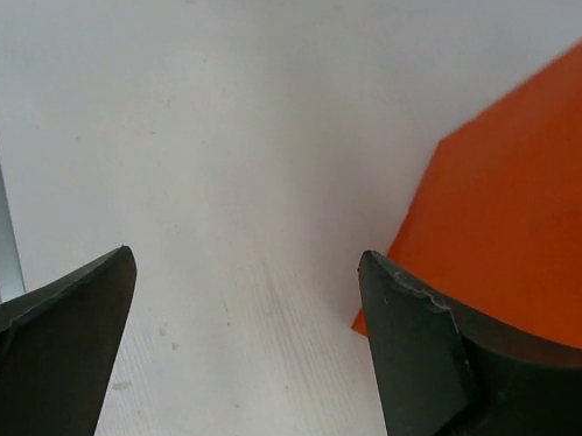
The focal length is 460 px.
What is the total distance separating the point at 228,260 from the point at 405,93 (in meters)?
0.246

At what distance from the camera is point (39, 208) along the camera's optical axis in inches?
15.06

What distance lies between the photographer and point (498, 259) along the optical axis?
0.763 feet

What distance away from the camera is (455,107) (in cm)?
47.5

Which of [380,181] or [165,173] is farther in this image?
[380,181]

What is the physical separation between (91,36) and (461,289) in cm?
39.2

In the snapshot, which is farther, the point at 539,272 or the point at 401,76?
the point at 401,76

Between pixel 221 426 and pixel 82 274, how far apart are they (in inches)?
11.90

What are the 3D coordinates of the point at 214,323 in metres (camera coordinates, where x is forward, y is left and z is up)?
(0.389, 0.066, -0.090)

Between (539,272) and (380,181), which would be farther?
(380,181)

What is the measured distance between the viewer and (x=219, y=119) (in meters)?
0.428

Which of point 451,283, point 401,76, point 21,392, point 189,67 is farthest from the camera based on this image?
point 401,76

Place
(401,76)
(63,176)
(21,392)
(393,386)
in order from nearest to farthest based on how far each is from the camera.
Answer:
(21,392) → (393,386) → (63,176) → (401,76)

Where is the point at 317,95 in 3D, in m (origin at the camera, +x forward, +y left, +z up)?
(0.451, -0.026, 0.121)

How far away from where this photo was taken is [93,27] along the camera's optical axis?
424 millimetres

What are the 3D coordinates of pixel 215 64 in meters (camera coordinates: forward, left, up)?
(0.438, 0.074, 0.149)

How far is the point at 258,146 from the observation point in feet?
1.407

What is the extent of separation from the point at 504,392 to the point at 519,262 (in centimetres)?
16.9

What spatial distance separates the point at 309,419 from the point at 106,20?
412mm

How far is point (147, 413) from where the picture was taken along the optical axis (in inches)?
14.40

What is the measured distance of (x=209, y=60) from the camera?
43.8 cm

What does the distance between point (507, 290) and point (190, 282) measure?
0.850 ft

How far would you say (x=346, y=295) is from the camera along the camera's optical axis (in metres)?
0.415
